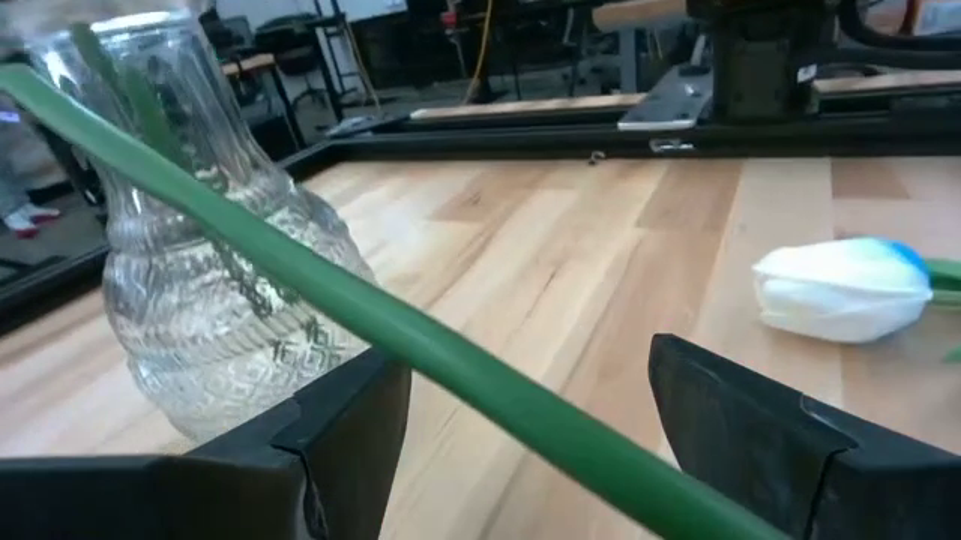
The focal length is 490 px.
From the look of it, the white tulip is 14 centimeters from the camera.
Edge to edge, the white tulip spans 3 centimeters.
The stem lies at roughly 5 centimeters from the camera.
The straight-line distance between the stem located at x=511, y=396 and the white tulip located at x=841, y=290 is 14 centimeters.
